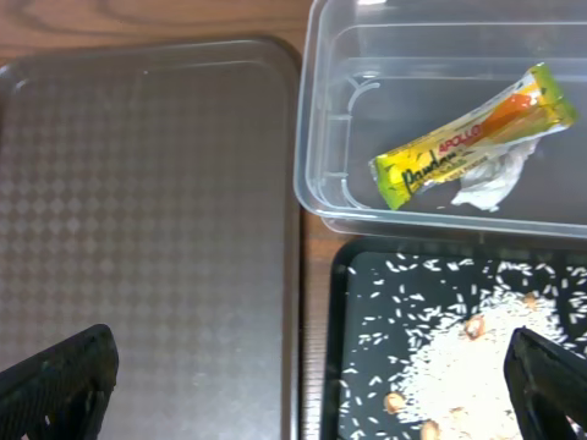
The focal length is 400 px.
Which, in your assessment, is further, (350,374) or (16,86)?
(16,86)

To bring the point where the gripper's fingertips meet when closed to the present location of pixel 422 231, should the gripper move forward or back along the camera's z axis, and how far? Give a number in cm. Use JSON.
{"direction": "forward", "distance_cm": 19.0}

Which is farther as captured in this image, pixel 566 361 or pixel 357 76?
pixel 357 76

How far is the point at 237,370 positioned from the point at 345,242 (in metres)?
0.131

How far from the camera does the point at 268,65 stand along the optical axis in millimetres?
326

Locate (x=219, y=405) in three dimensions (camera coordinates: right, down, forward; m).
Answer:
(-0.058, 0.145, 0.312)

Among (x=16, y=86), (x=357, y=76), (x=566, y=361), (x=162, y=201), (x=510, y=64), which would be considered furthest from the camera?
(x=16, y=86)

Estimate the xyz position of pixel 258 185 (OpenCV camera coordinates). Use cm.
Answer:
(-2.8, -2.8, 32.1)

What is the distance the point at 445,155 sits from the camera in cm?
26.5

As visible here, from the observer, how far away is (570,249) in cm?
27.0

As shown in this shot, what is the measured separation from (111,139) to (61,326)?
0.166 m

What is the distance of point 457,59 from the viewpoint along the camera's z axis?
0.884 ft

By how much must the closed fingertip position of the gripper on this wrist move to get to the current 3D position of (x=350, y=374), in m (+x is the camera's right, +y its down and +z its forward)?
(0.040, 0.081, 0.199)

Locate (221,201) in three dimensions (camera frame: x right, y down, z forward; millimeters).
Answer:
(-58, -16, 326)

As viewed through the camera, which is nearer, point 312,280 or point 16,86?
point 312,280

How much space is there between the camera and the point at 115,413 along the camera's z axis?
1.074ft

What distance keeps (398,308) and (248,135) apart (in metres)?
0.180

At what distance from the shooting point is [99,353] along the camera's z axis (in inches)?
3.52

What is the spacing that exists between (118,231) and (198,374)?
0.137 meters

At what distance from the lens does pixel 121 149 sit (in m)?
0.348

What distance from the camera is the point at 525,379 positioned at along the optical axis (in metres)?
0.087

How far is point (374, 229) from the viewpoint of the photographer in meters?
0.295

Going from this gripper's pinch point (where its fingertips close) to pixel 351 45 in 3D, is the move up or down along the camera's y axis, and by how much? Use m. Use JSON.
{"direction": "up", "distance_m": 0.143}

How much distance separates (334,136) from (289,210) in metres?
0.068

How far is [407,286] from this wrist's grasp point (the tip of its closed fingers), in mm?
213

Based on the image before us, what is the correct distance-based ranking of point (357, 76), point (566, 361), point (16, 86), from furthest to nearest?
point (16, 86)
point (357, 76)
point (566, 361)

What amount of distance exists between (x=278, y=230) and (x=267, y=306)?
0.196 feet
